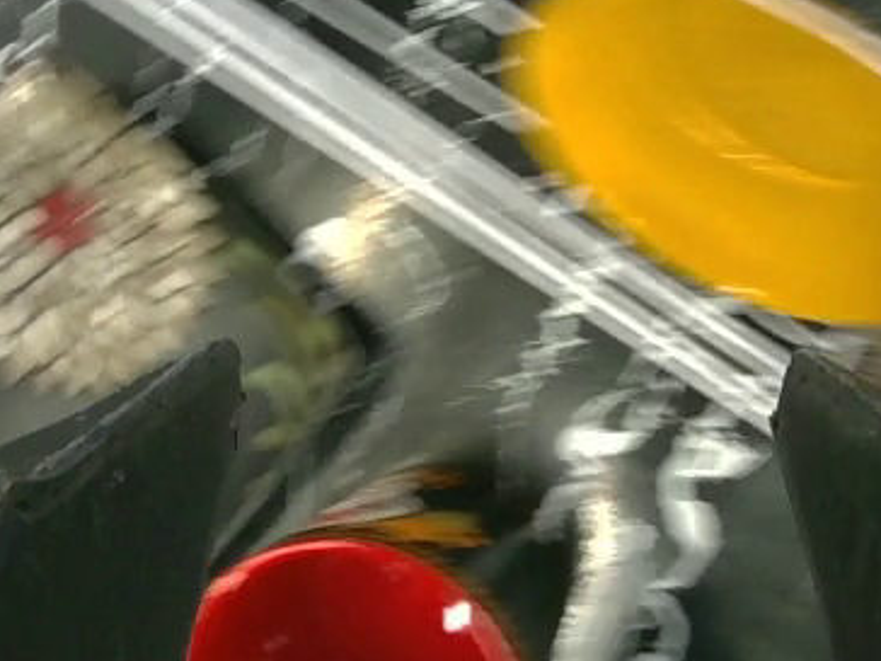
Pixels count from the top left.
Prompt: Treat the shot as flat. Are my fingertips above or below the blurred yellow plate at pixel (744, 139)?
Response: below

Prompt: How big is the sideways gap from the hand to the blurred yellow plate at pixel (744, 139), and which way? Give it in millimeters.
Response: 66 mm to the right

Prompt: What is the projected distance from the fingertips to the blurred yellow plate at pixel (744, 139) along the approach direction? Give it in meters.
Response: 0.109 m

